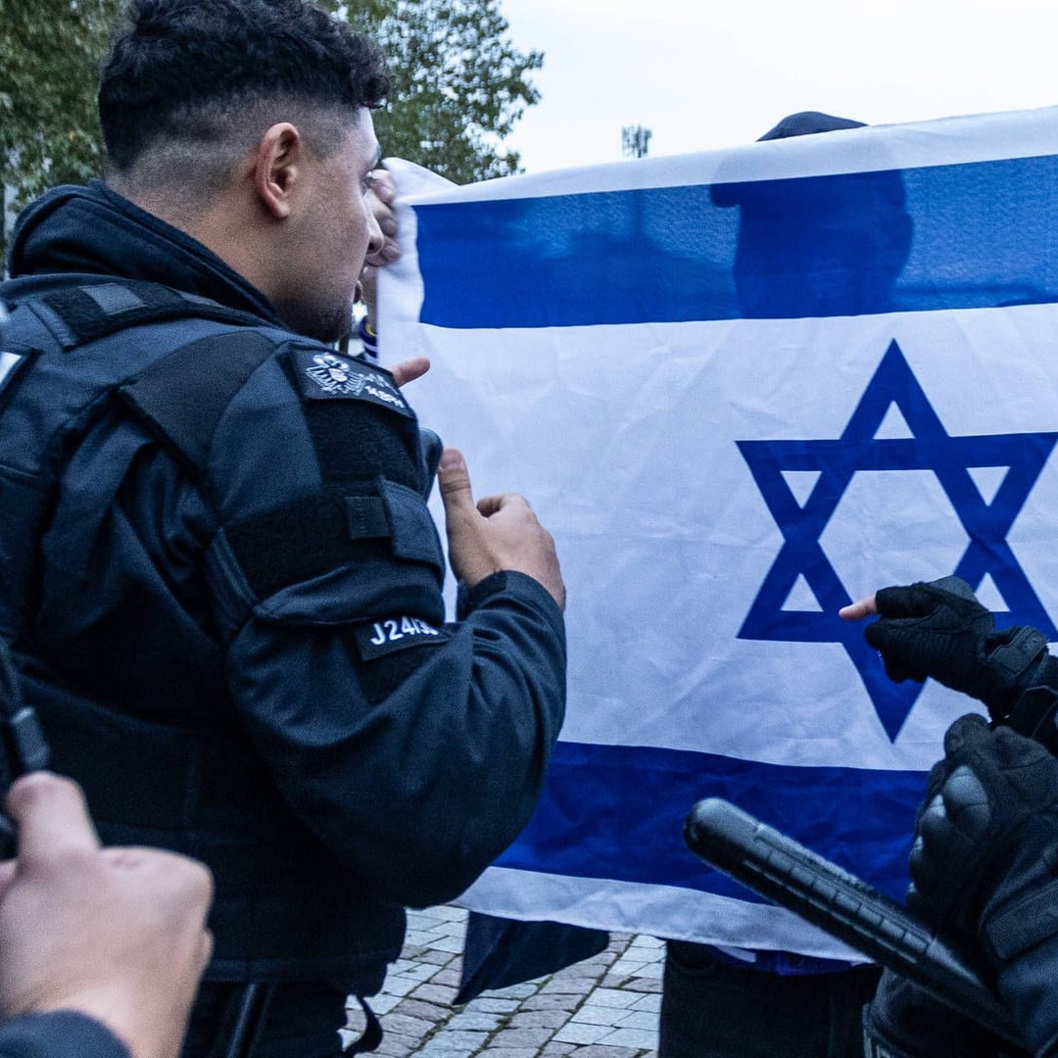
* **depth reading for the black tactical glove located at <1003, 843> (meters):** 1.47
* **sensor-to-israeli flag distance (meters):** 2.09
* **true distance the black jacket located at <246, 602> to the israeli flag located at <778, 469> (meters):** 0.73
